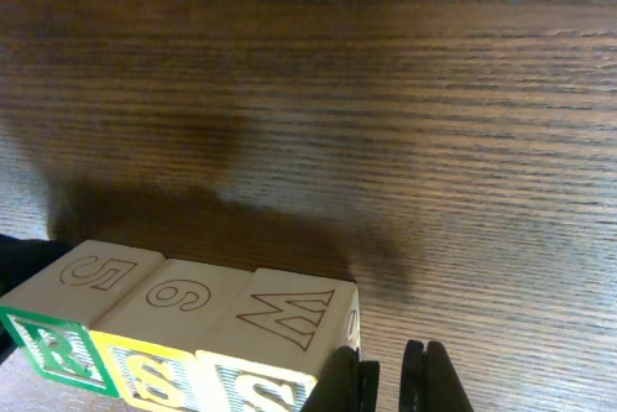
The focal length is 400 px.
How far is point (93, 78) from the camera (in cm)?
9.6
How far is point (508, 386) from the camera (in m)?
0.113
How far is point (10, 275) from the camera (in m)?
0.113
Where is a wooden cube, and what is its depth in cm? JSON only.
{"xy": [48, 311], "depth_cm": 10.0}
